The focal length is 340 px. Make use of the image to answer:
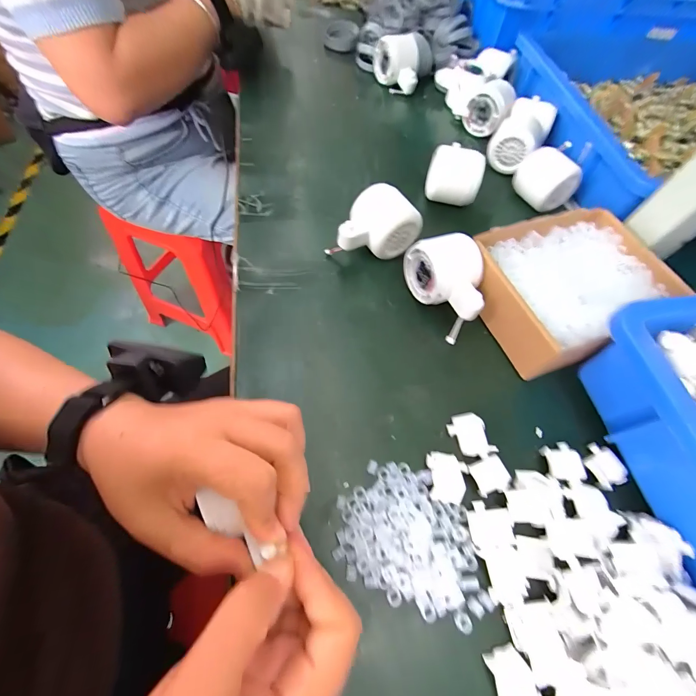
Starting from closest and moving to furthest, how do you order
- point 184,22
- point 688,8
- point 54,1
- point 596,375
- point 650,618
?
1. point 650,618
2. point 596,375
3. point 54,1
4. point 184,22
5. point 688,8

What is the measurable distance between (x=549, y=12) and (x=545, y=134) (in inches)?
9.35

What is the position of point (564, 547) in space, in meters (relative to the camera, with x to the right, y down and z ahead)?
(0.149, 0.138, 0.231)

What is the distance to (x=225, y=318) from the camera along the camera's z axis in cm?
101.5

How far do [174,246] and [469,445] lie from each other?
0.78 meters

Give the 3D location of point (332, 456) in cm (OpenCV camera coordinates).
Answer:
(-1.2, 8.2, 25.6)

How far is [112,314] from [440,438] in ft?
4.84

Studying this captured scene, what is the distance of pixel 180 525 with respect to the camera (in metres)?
0.17

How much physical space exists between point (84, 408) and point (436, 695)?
0.27 metres

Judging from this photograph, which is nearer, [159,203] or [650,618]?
[650,618]

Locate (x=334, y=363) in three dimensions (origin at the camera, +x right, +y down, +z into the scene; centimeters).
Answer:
(-1.2, 1.4, 29.7)

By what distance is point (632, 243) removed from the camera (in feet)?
1.11

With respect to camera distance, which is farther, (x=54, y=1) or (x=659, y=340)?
(x=54, y=1)

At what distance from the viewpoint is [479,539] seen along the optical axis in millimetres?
235

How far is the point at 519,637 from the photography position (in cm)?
20.9

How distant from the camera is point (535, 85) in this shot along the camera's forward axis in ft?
1.64

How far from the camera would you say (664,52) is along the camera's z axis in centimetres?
59.0

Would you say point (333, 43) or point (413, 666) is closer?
point (413, 666)

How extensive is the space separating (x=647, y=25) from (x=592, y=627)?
0.84m

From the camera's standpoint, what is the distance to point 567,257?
0.34 meters

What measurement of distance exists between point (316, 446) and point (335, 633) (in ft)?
0.39

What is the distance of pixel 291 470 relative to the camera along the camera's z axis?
176 mm

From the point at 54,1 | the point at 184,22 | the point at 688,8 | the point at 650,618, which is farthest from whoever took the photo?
the point at 688,8
